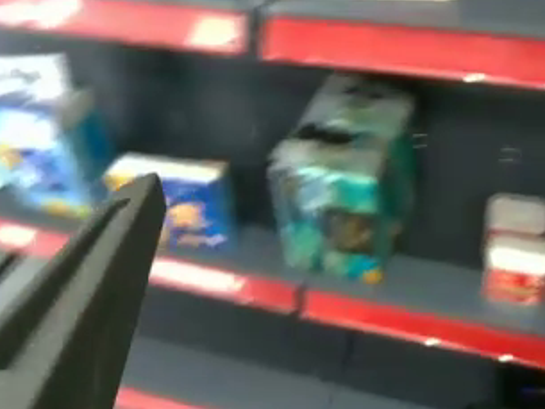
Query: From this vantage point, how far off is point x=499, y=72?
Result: Maybe 0.495m.
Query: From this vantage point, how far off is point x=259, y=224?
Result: Maybe 0.948m.
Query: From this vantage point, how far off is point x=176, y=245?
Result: Maybe 0.939m.
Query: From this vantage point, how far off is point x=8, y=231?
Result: Maybe 1.084m.
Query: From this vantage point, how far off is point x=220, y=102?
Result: Maybe 1.006m.
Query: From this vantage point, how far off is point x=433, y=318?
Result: Maybe 0.767m.
